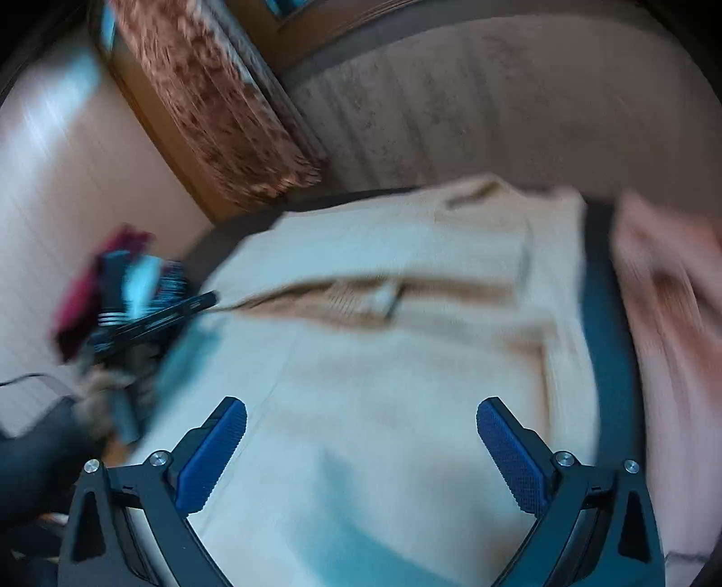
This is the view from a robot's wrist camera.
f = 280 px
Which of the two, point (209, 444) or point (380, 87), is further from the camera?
Looks like point (380, 87).
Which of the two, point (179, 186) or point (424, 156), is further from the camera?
Looks like point (179, 186).
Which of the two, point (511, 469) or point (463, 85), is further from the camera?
Looks like point (463, 85).
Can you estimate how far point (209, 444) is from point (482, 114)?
Somewhere around 609 mm.
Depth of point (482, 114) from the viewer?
403 mm.
